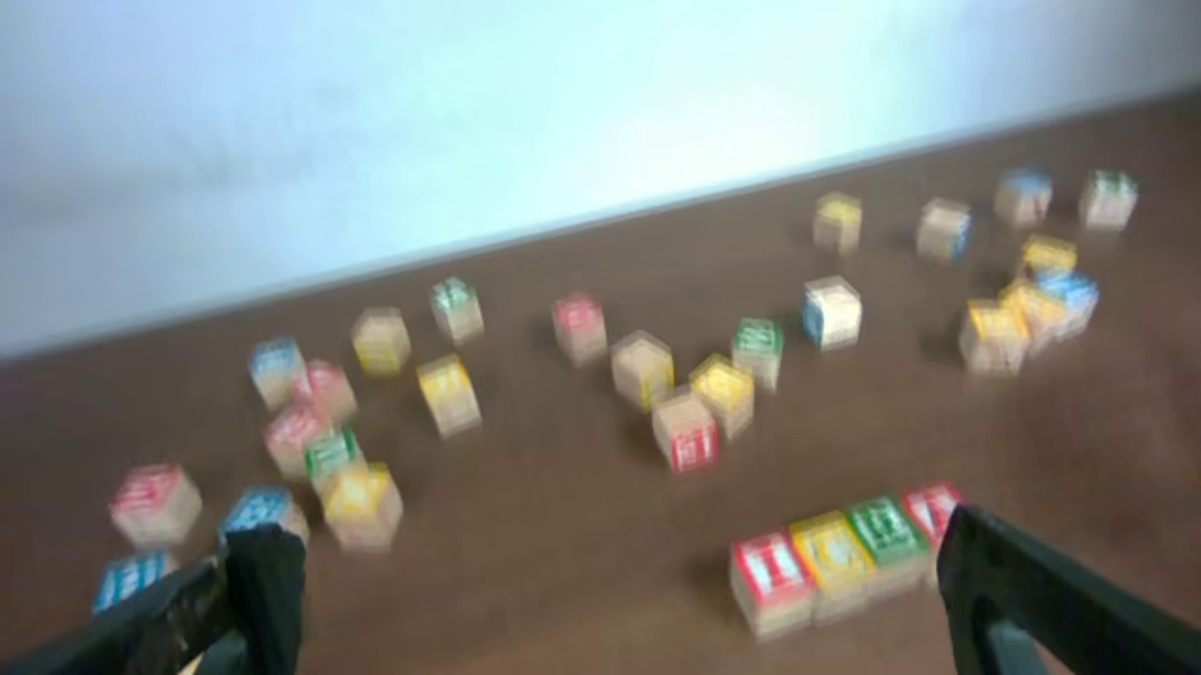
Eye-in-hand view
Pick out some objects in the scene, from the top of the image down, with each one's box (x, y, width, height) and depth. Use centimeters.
- yellow letter block: [818, 193, 43, 36]; 56.0 cm
- yellow letter block: [1021, 234, 56, 38]; 47.3 cm
- green letter block: [433, 278, 42, 33]; 51.0 cm
- yellow letter block: [1000, 279, 68, 73]; 41.9 cm
- yellow letter block: [968, 300, 62, 41]; 41.7 cm
- yellow letter block: [353, 308, 58, 67]; 47.8 cm
- green letter block: [734, 319, 49, 35]; 42.9 cm
- yellow letter block: [612, 332, 62, 79]; 41.8 cm
- yellow letter block: [691, 354, 63, 60]; 39.2 cm
- yellow letter block: [418, 356, 55, 53]; 42.1 cm
- yellow letter block: [323, 463, 80, 88]; 34.6 cm
- green letter block: [846, 497, 83, 69]; 30.3 cm
- yellow letter block: [790, 512, 84, 84]; 29.8 cm

